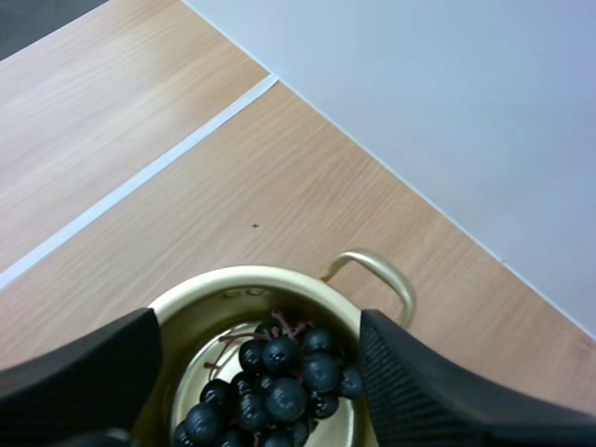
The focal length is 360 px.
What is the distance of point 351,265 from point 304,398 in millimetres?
120

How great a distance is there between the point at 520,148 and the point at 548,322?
0.464 feet

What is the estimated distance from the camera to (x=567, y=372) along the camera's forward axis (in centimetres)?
24.6

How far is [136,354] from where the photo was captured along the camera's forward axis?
0.101 meters

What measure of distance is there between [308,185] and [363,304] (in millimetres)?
108

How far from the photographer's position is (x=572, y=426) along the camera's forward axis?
5.0cm

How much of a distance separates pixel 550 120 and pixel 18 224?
0.384 m

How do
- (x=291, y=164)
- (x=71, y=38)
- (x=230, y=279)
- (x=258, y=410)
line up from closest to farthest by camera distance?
1. (x=258, y=410)
2. (x=230, y=279)
3. (x=291, y=164)
4. (x=71, y=38)

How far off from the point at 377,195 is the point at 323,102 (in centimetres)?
9.7

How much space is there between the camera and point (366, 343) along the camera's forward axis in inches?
4.26

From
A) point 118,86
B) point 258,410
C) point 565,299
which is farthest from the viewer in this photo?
point 118,86

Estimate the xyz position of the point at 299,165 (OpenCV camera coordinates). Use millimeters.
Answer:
(-1, -54, 316)

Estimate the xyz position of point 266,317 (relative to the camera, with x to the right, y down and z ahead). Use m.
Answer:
(-0.022, 0.060, 0.239)

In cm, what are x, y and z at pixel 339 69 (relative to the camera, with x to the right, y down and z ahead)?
(2.9, -11.9, 27.1)

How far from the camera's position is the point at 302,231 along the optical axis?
0.960ft

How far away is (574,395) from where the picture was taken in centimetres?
24.0

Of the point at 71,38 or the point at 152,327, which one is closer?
the point at 152,327

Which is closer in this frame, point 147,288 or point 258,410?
point 258,410

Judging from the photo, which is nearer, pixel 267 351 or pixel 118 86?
pixel 267 351

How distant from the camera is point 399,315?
0.866 ft

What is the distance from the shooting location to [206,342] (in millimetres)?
244

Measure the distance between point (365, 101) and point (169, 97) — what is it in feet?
0.640

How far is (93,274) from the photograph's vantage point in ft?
0.928
